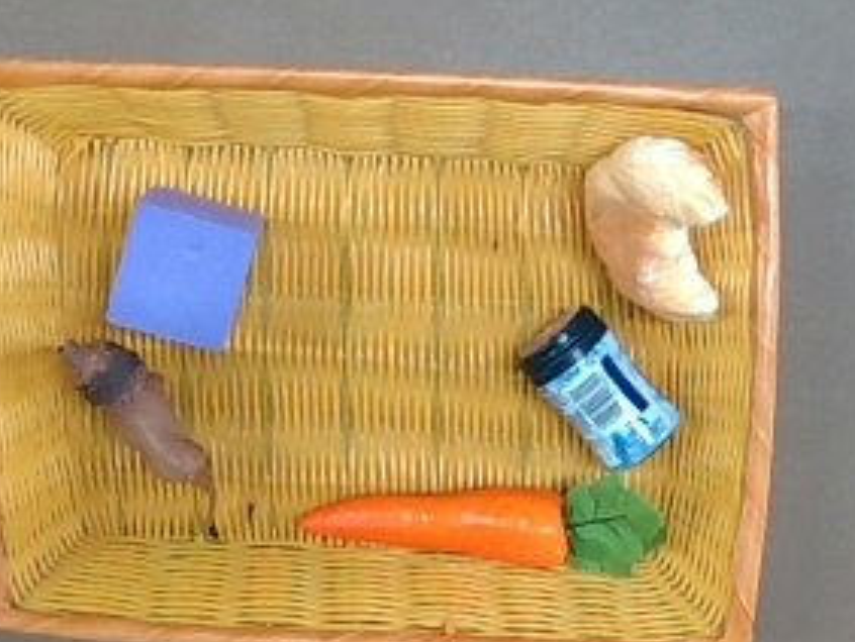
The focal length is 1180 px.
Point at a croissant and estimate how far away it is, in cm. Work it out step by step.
Location: (668, 225)
Opposite edges: (645, 309), (662, 137)
Apparent size = √((662 − 645)² + (309 − 137)²) = 173 px
Actual size ≈ 8.7 cm
Depth = focal length × actual size ÷ apparent size = 1180 × 8.7 ÷ 173 = 59.3 cm
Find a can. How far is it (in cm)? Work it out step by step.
Location: (598, 392)
Opposite edges: (548, 330), (656, 452)
Apparent size = √((656 − 548)² + (452 − 330)²) = 163 px
Actual size ≈ 8.3 cm
Depth = focal length × actual size ÷ apparent size = 1180 × 8.3 ÷ 163 = 60.1 cm
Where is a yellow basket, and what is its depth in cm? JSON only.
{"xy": [359, 107], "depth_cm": 55.4}
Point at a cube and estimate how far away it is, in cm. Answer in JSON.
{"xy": [183, 268], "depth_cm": 56.5}
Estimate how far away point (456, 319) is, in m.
0.62
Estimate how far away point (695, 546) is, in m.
0.61
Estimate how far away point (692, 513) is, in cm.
61.5
